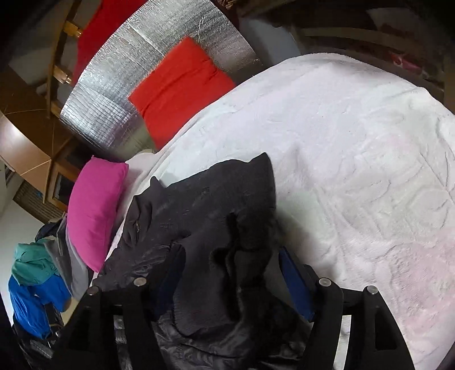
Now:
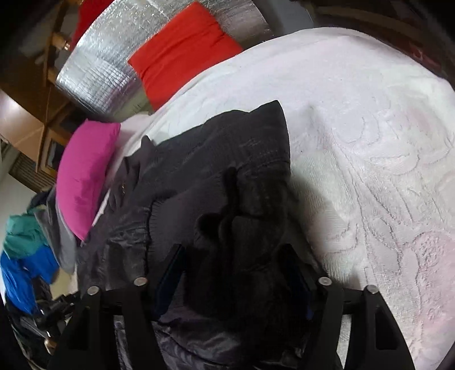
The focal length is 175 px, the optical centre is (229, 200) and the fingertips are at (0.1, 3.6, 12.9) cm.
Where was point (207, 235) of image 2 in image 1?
[219, 264]
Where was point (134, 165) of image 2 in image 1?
[146, 205]
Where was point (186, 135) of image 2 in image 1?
[193, 179]
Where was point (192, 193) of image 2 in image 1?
[204, 233]
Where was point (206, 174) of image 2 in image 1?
[214, 217]
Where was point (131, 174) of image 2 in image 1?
[145, 213]
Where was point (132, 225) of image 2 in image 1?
[155, 259]
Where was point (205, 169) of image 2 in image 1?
[212, 212]
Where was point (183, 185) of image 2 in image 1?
[195, 226]
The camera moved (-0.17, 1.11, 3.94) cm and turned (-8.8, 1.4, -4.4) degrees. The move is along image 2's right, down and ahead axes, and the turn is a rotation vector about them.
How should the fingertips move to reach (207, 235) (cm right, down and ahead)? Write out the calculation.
Same point in image 1: (219, 264)
Lens distortion: small
With the camera's turn undone = (219, 264) rotated by (8.8, -1.4, 4.4) degrees = (212, 234)
Disparity in x = 212 - 207 = 5 px, too small to triangulate
Estimated depth ≈ 11.2 cm
Right of the camera = (x - centre x) × depth / focal length = (207 - 229) × 11.2 / 175 = -1.4 cm
Down from the camera = (y - centre y) × depth / focal length = (235 - 200) × 11.2 / 175 = 2.2 cm
From the fingertips = (right, down, depth) - fingertips = (-1.4, 2.2, 11.2) - (0.1, 3.6, 12.9) = (-1.5, -1.4, -1.7) cm
Between the fingers? maybe
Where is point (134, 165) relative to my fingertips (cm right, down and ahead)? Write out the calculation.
Same point in image 1: (146, 205)
Lens distortion: too large to triangulate
Estimated depth ≈ 29.5 cm
Right of the camera ≈ -18.3 cm
Down from the camera ≈ -6.6 cm
From the fingertips = (right, down, depth) - fingertips = (-18.3, -6.6, 29.5) - (0.1, 3.6, 12.9) = (-18.4, -10.2, 16.6) cm
Between the fingers? no
